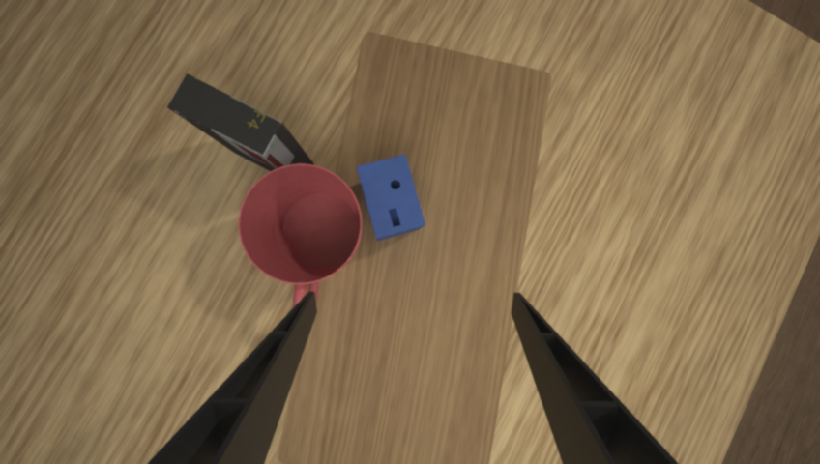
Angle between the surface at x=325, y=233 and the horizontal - 0 deg
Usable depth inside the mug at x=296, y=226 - 3.7 in
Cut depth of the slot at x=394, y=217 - 0.5 in
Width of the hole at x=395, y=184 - 0.3 in
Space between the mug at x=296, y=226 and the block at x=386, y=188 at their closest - 0.3 in
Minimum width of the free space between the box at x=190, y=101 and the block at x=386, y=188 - 2.1 in
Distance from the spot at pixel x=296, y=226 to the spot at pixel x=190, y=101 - 5.9 in
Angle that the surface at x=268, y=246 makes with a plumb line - 4 deg
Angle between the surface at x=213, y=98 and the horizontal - 0 deg
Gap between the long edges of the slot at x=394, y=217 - 0.3 in
